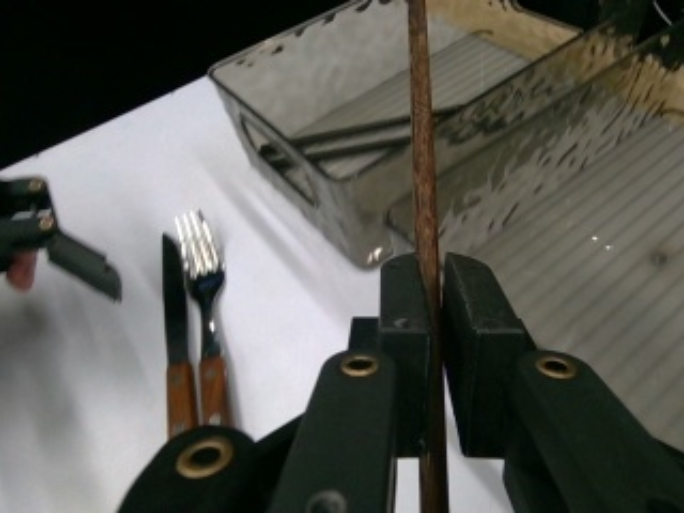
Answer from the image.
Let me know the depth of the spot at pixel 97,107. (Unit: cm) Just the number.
46.8

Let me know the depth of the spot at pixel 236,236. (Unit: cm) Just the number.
32.1

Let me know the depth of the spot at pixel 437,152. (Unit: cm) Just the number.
24.3

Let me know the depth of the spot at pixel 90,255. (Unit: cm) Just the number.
24.1

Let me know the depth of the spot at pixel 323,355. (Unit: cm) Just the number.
25.1

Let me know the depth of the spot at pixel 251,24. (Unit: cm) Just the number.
50.6

